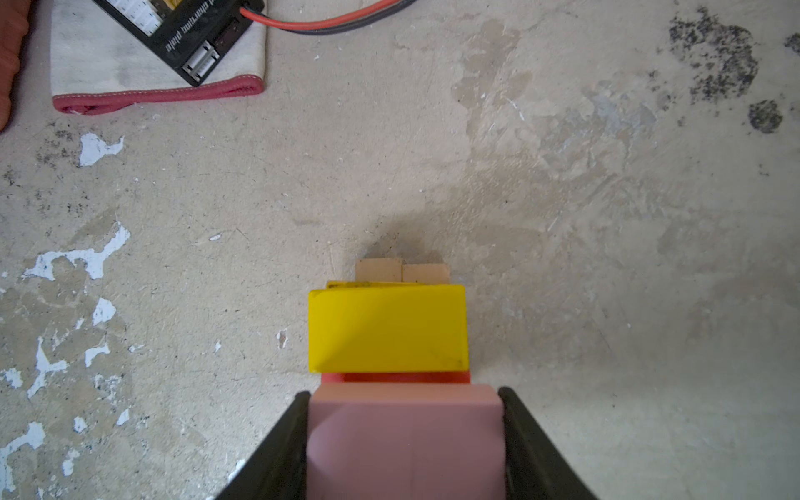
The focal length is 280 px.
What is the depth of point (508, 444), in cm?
7.7
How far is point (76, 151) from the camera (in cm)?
18.2
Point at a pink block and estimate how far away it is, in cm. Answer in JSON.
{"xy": [404, 441], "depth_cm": 8.0}
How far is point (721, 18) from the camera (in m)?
0.17
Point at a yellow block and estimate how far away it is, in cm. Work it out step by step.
Position in the image: (376, 328)
Edges: (308, 328), (466, 327)
Size in pixels = √((466 - 308)² + (328 - 327)²) = 158 px
Real size ≈ 5.7 cm
Depth = focal length · real size / size in pixels = 280 · 5.7 / 158 = 10.1 cm
